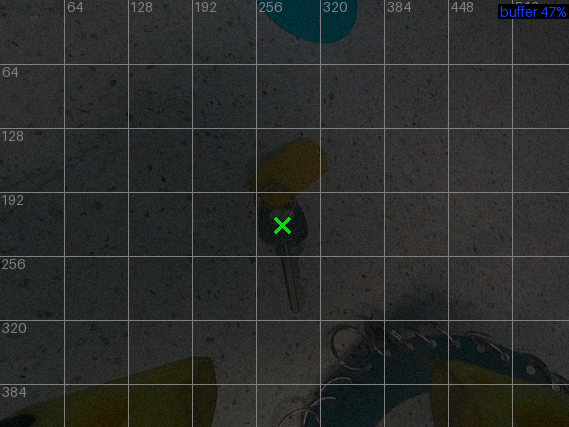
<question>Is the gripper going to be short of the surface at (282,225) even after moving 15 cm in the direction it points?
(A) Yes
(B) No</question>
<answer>(B)</answer>
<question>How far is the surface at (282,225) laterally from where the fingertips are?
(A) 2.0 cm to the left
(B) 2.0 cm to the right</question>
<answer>(A)</answer>
